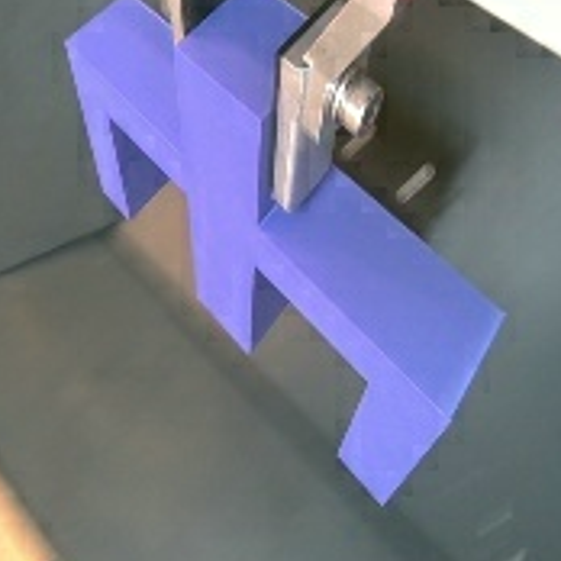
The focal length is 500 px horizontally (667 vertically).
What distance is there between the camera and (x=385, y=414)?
0.15 m

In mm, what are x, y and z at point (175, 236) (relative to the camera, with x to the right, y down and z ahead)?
(-107, -33, 504)

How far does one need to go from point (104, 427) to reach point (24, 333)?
11.6cm

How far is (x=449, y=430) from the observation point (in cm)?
43.6

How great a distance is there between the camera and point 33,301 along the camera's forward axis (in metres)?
0.50

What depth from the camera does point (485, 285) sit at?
1.305 ft

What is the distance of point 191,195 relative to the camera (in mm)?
160

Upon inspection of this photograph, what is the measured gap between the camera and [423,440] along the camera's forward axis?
14.3cm

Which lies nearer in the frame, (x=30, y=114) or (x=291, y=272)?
(x=291, y=272)

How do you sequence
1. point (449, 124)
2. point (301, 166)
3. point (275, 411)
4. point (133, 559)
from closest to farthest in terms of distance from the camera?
point (301, 166)
point (449, 124)
point (133, 559)
point (275, 411)

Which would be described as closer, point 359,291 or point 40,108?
point 359,291

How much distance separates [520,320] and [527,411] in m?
0.05

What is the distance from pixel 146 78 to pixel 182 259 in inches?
13.48

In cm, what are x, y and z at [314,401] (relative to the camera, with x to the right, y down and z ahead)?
(3.0, 8.2, 47.1)

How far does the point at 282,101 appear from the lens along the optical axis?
118 millimetres

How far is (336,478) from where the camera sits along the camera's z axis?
1.517 ft

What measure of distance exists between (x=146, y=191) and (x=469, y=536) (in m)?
0.35

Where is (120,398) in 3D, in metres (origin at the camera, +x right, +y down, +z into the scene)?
(-0.153, 0.084, 0.473)

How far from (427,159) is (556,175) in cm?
8.5

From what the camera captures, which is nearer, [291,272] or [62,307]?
[291,272]

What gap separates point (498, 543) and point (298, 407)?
177mm

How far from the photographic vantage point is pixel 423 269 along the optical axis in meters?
0.15

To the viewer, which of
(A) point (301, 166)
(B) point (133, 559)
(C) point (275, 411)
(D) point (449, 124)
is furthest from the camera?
(C) point (275, 411)
